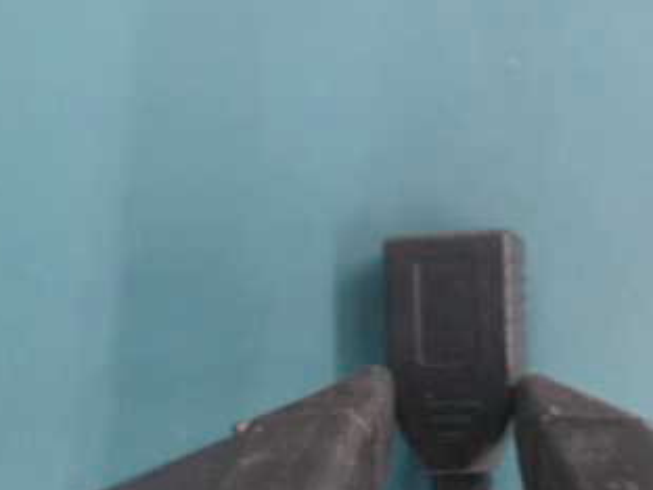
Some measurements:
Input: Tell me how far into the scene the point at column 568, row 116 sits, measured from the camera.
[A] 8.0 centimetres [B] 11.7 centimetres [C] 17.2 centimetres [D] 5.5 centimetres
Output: C
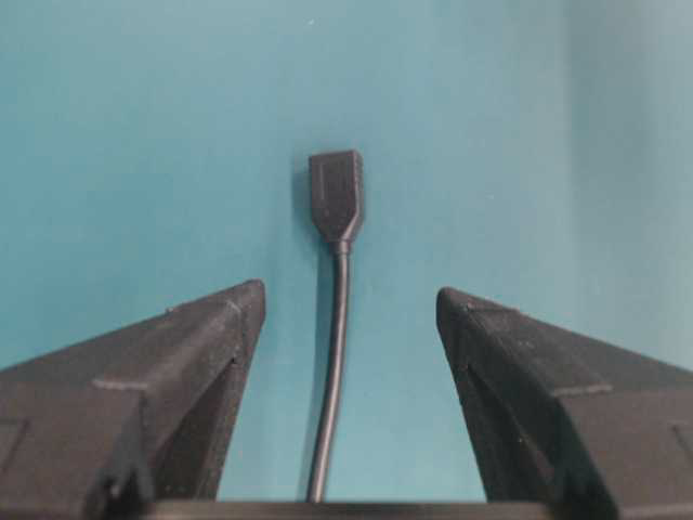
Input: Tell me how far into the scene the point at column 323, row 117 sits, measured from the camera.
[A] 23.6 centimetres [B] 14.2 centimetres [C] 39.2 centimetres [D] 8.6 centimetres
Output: A
